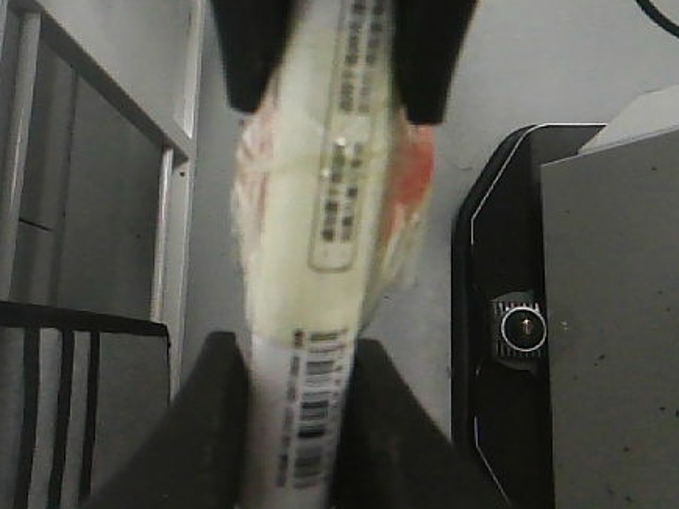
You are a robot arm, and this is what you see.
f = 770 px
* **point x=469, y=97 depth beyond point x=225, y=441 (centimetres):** 102.0
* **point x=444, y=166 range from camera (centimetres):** 109.4
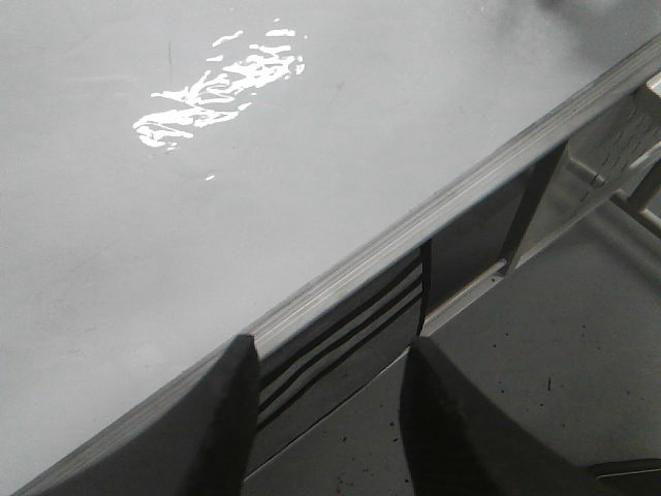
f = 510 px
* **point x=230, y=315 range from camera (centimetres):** 25.1
